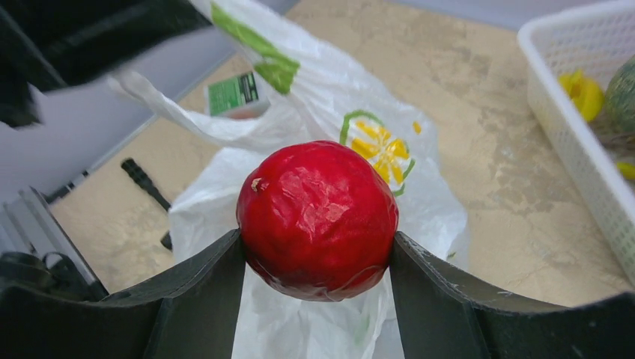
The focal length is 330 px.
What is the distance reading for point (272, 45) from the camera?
16.3cm

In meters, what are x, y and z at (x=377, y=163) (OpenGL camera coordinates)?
(0.033, 0.013, -0.200)

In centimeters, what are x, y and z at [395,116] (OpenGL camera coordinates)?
(5.2, 4.9, -23.6)

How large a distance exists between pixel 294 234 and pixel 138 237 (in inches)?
16.79

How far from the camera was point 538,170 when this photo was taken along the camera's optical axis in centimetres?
40.0

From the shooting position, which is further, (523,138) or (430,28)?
(430,28)

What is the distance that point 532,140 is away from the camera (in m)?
0.422

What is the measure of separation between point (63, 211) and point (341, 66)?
0.555m

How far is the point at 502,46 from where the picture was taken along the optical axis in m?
0.524

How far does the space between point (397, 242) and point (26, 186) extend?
0.690 meters

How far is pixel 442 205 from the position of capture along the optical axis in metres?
0.242

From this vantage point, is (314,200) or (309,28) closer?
(314,200)

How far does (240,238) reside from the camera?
12.9cm

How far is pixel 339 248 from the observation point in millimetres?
124

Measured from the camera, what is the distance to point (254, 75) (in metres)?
0.538

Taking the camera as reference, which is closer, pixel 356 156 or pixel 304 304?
pixel 356 156

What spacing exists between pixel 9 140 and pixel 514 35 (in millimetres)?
830

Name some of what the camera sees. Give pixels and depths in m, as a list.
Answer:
- round red fruit (317, 217): 0.124 m
